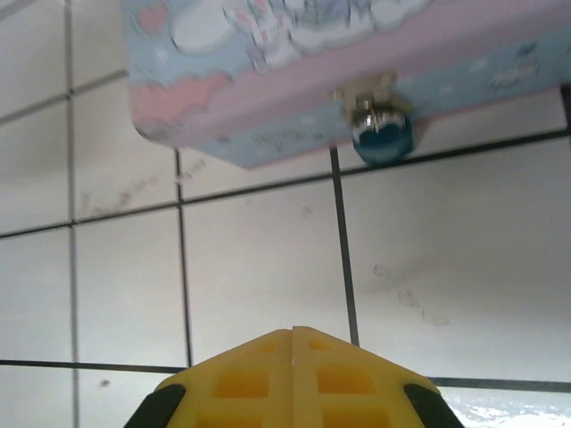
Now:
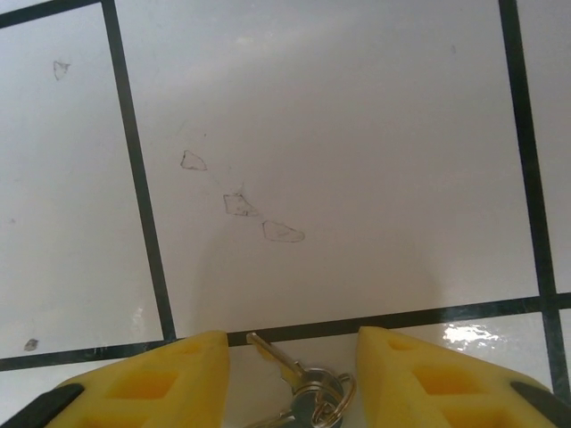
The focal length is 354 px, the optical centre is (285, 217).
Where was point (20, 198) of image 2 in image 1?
[276, 280]
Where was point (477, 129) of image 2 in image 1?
[567, 270]
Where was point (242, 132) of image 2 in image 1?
[412, 257]
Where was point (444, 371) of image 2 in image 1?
on the gripper
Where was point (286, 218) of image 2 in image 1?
[437, 310]
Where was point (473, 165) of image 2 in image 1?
[565, 291]
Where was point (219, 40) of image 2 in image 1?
[401, 204]
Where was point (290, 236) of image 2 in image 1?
[439, 321]
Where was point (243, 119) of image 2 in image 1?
[412, 249]
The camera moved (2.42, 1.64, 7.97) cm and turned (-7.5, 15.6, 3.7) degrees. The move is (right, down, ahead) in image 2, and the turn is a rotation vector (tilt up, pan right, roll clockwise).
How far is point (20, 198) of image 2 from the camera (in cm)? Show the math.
Same point in image 1: (276, 280)
Lens distortion: small
Corrected for the turn = (276, 280) rotated by (7.5, -15.6, -3.7) degrees = (180, 238)
Shift in x = 180 - 20 = 160 px
Pixels from centre = 180 - 285 = -105 px
Depth = (focal length * move right - pixels from centre * move ahead) / shift = (354 * 2.42 - (-105) * 7.97) / 160 = (856.68 - (-836.85)) / 160 = 1693.53 / 160 = 10.6 cm
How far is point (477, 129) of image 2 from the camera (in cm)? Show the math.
Same point in image 1: (567, 270)
Lens distortion: small
Corrected for the turn = (567, 270) rotated by (7.5, -15.6, -3.7) degrees = (434, 206)
Shift in y = 206 - 129 = 77 px
Pixels from centre = 206 - 217 = -11 px
Depth = (focal length * move down - pixels from centre * move ahead) / shift = (354 * 1.64 - (-11) * 7.97) / 77 = (580.56 - (-87.67)) / 77 = 668.23 / 77 = 8.7 cm
